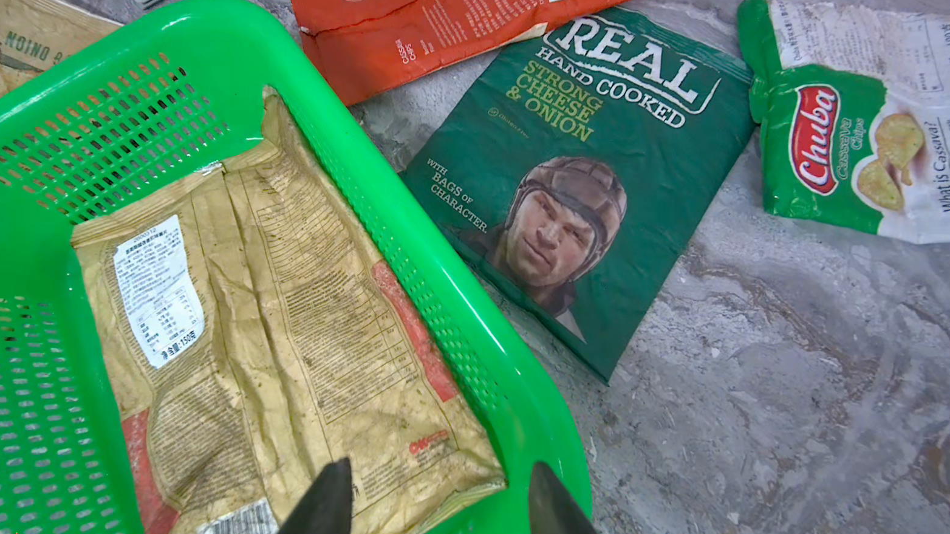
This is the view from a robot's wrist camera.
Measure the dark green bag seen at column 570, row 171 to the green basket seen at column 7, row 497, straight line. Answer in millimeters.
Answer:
Best guess: 374 millimeters.
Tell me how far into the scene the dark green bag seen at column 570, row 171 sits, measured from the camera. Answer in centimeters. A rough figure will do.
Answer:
Estimated at 30 centimeters.
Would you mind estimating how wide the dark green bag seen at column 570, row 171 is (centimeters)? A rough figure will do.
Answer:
The dark green bag seen at column 570, row 171: about 19 centimeters.
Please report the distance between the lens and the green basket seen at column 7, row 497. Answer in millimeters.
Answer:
Maybe 212 millimeters.
